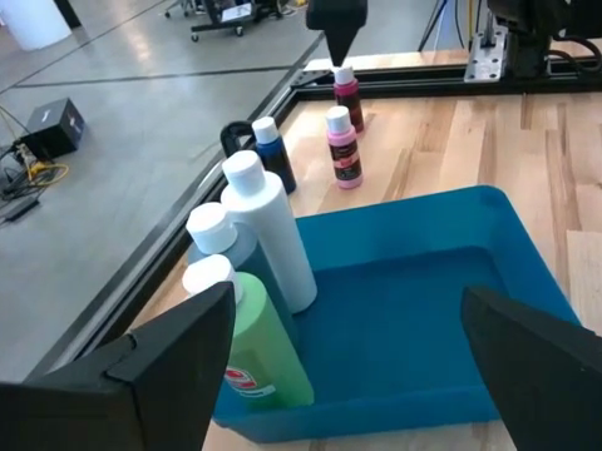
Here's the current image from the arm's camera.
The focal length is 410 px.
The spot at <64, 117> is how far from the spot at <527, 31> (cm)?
Around 328.4 cm, point to point.
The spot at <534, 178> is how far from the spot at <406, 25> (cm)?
Around 337.4 cm, point to point.
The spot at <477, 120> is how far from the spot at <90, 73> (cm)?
Around 465.8 cm, point to point.
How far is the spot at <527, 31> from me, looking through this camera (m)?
Looks like 0.531 m.
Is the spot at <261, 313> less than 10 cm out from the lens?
No.
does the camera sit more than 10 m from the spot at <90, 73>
No.
